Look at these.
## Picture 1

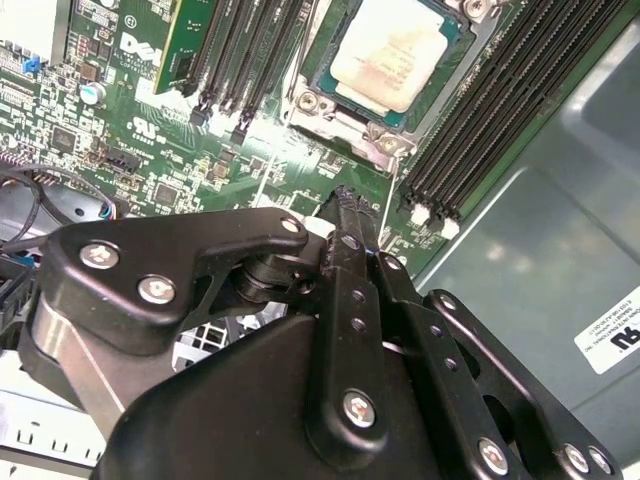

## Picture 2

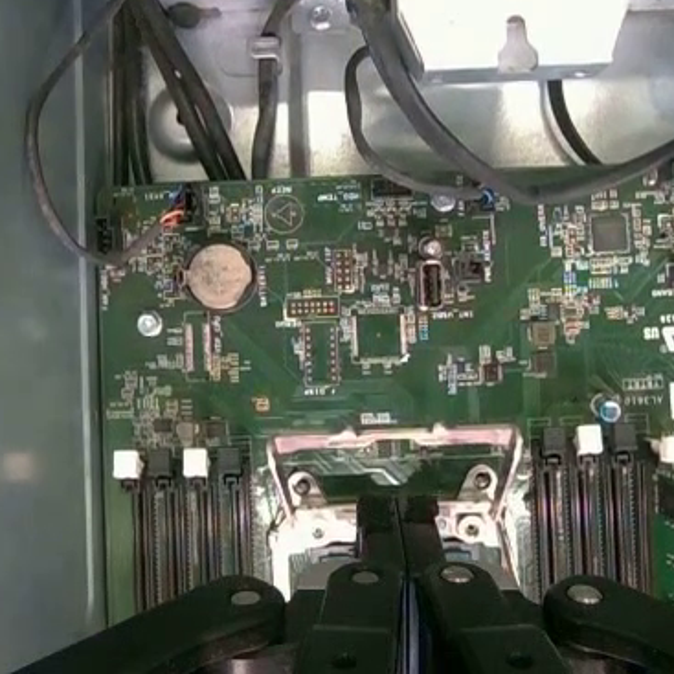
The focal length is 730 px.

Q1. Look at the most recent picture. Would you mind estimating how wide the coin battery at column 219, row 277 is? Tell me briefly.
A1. Around 2.1 cm across.

